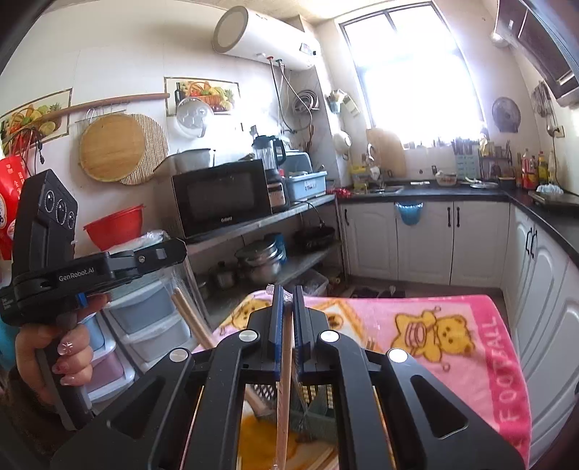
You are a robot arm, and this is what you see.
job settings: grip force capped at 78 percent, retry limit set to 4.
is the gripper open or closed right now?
it looks nearly closed, with a light wooden stick between its fingertips.
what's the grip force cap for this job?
the grip force is capped at 78 percent.
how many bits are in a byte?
eight bits
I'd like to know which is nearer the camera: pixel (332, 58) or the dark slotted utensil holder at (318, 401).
dark slotted utensil holder at (318, 401)
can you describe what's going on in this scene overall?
it's a kitchen with pale cabinets, dark countertops and a bright window at the back. shelves on the left hold a microwave, pots and plastic containers. in front there's a black gripper, and a person's hand is holding a black handle at the left.
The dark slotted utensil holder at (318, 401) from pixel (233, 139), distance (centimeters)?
148.3
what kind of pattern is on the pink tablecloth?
it has yellow-orange cartoon bears printed on it.
